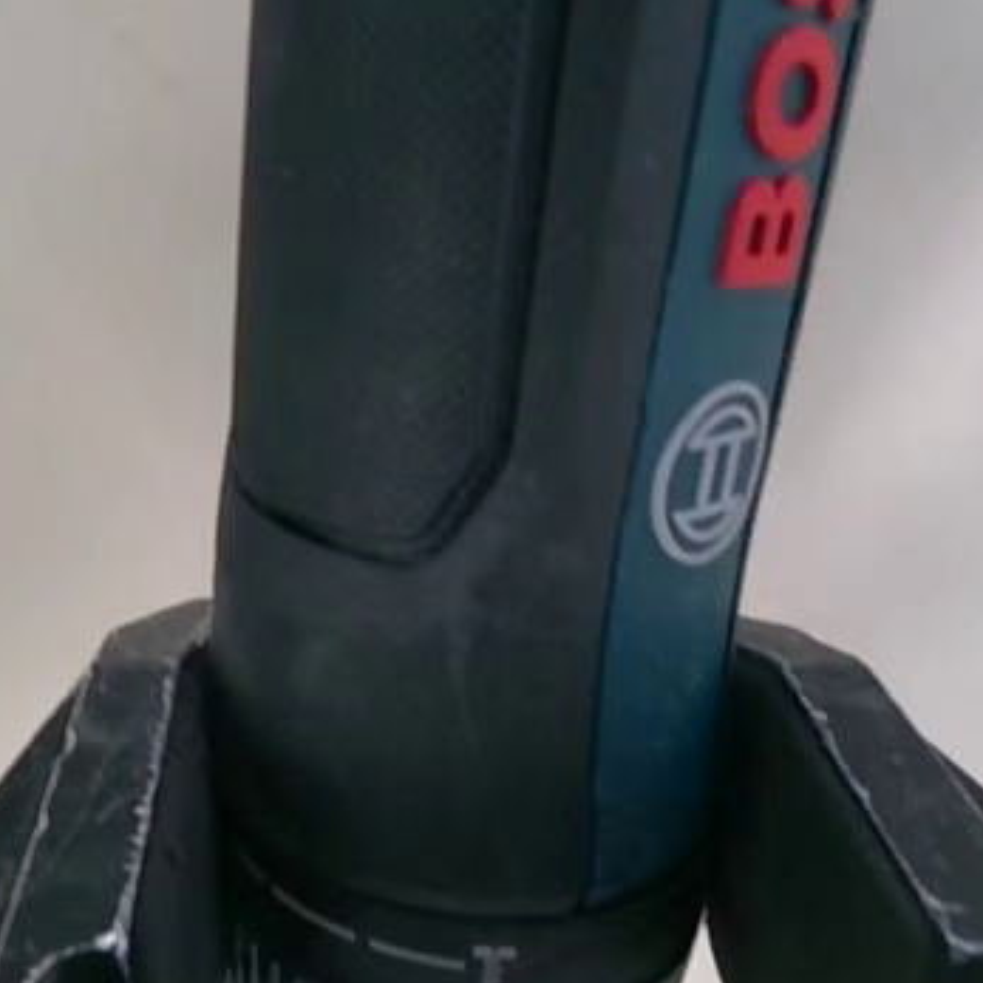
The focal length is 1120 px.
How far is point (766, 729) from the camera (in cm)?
7.5
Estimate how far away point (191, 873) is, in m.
0.07
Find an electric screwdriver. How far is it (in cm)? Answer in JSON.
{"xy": [553, 60], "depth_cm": 5.6}
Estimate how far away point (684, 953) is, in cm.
7.9
